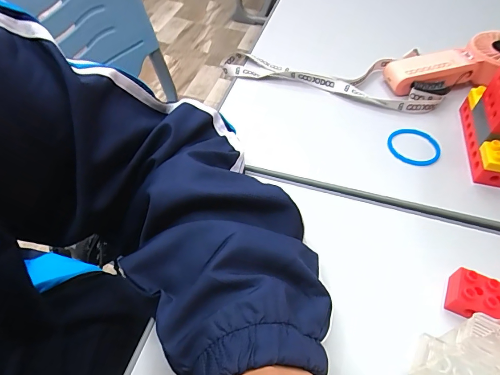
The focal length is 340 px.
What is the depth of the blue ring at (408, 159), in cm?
36.9
